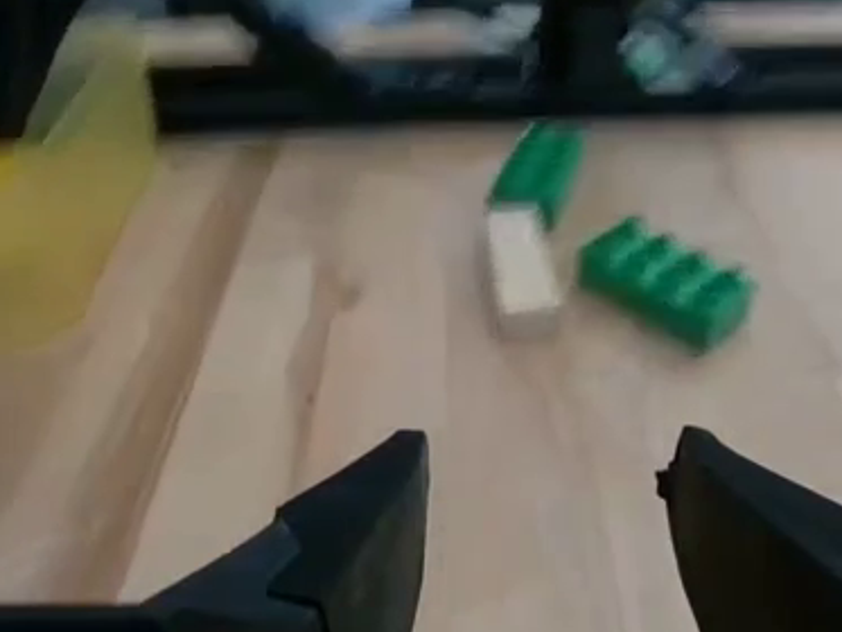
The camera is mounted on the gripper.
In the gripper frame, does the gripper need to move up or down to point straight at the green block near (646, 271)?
Down.
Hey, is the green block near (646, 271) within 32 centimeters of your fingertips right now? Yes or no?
Yes.
